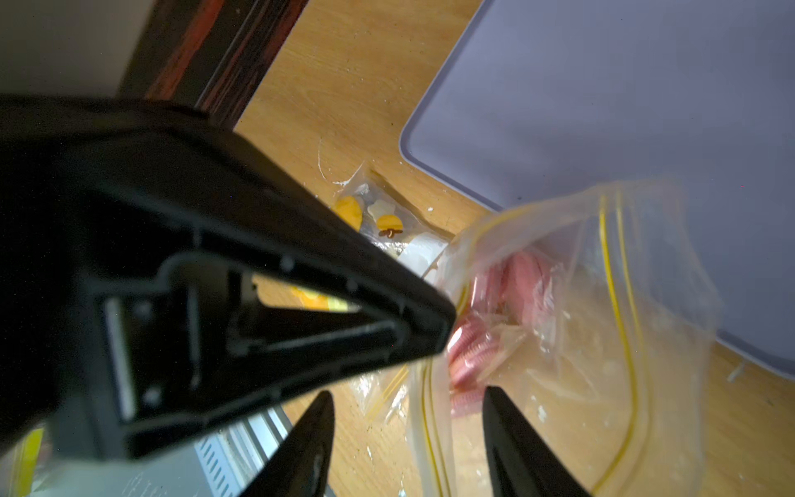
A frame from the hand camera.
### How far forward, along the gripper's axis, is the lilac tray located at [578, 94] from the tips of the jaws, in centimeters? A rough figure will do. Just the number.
24

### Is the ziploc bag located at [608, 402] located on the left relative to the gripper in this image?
no

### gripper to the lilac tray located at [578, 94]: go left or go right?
right

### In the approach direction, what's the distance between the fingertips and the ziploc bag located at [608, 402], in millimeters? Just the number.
75

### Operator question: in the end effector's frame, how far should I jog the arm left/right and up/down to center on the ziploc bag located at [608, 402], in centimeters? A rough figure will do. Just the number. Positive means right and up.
15, -10

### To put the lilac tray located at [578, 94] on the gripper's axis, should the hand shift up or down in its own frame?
up

